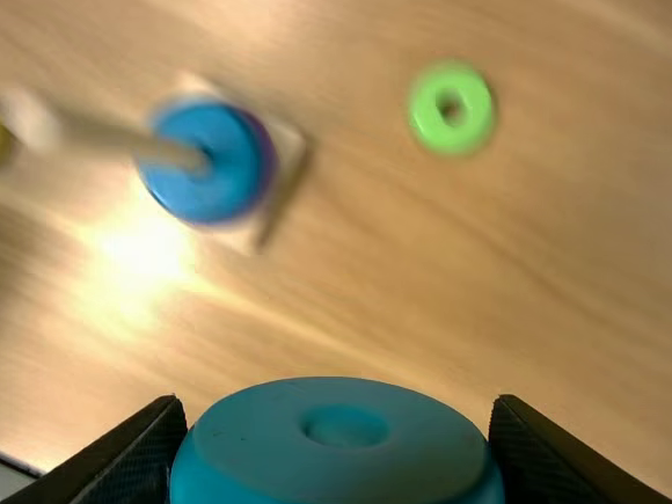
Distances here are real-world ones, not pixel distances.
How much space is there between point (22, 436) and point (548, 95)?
17.57 inches

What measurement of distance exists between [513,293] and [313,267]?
14.0cm

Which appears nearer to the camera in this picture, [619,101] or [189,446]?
[189,446]

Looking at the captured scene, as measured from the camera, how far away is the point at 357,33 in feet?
0.96

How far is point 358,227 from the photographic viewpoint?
308 mm

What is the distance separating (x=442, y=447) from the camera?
0.264 ft

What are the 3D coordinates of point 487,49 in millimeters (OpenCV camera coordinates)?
(99, -132, 292)

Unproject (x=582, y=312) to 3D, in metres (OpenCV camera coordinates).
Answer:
(0.171, 0.042, 0.310)

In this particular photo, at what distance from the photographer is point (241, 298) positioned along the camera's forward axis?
1.033 ft

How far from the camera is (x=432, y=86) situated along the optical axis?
277 mm

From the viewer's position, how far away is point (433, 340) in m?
0.32

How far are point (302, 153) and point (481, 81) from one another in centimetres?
12.1

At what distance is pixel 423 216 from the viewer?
0.31 metres

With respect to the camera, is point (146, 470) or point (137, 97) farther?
point (137, 97)

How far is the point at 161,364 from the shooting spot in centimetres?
32.2

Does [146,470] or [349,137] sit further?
[349,137]

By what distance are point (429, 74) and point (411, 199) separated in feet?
0.27

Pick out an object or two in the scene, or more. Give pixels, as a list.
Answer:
- light blue ring [337,474]
